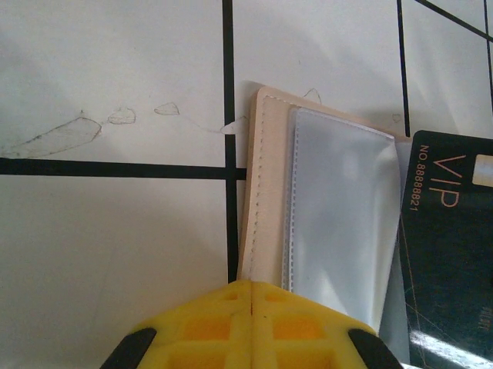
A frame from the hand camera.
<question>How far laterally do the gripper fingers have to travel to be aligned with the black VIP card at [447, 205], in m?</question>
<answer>right: 0.072</answer>
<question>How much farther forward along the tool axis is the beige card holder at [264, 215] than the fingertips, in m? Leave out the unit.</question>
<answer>0.015</answer>
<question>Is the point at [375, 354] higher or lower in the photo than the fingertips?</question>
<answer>Lower.</answer>
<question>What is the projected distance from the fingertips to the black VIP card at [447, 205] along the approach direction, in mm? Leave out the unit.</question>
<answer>26</answer>
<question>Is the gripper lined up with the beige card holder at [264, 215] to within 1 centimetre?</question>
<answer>No.</answer>
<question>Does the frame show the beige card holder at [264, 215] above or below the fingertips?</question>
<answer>Above.</answer>
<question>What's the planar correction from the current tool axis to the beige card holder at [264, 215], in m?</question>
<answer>right: 0.005, up: 0.020</answer>
